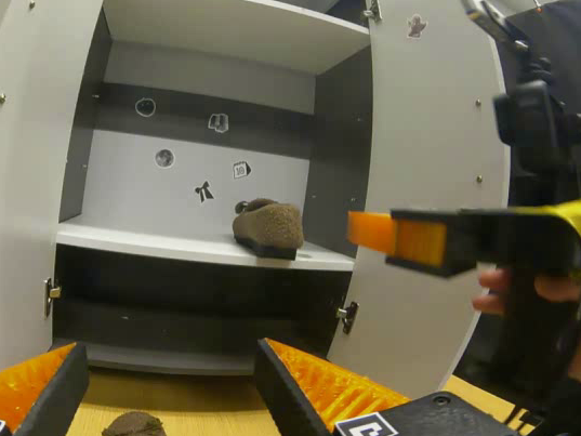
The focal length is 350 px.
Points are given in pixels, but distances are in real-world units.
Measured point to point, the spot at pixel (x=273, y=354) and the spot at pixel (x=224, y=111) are 27 inches apart.
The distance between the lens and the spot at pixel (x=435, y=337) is 15 inches.
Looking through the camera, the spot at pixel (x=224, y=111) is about 29 inches away.
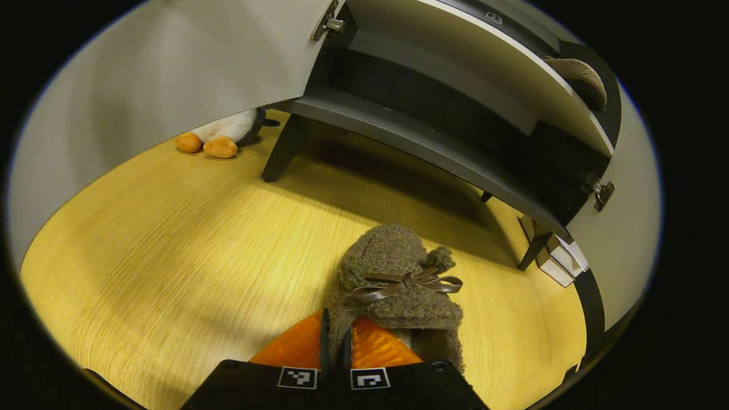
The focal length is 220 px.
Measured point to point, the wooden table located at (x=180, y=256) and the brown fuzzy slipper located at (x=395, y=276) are 7 inches apart.
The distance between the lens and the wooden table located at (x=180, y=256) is 5 inches.
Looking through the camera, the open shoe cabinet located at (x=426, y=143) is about 9 inches away.
